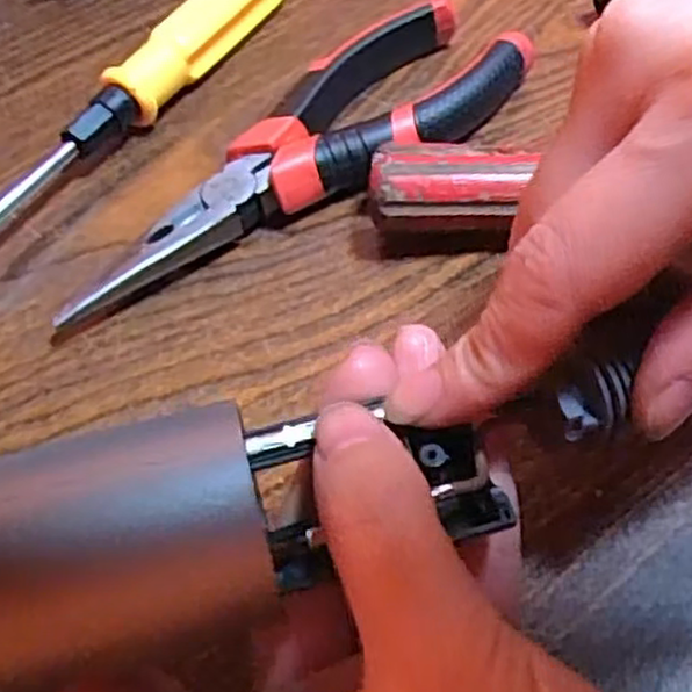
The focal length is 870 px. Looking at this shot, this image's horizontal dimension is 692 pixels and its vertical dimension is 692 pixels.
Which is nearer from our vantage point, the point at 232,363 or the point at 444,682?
the point at 444,682

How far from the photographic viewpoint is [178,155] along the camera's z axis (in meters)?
0.28

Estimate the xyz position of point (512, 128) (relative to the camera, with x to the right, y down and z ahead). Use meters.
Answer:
(0.051, -0.067, 0.264)

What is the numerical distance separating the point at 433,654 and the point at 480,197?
134 mm

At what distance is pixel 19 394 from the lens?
0.23 metres

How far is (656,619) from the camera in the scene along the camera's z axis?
177mm

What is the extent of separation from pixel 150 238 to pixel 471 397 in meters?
0.12

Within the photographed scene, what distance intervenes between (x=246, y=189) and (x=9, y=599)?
0.14m

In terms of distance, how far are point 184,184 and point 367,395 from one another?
135mm

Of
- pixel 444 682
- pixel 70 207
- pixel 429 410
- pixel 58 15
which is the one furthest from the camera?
pixel 58 15

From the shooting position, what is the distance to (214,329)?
235 mm

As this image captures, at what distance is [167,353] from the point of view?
23.3cm

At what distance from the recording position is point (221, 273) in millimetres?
246

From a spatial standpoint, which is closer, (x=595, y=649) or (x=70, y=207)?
(x=595, y=649)

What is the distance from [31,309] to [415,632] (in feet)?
0.54

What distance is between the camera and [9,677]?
0.437ft

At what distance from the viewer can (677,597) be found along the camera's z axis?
179 mm

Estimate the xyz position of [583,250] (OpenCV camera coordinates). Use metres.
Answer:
(0.037, -0.015, 0.132)

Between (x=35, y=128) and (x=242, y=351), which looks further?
(x=35, y=128)

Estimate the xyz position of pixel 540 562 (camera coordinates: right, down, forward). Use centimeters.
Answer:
(4.2, 4.7, 18.7)

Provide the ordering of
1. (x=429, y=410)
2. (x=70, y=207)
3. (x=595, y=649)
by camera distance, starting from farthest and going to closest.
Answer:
(x=70, y=207), (x=595, y=649), (x=429, y=410)

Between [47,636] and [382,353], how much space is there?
0.07 m

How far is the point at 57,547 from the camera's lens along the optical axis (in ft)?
0.45
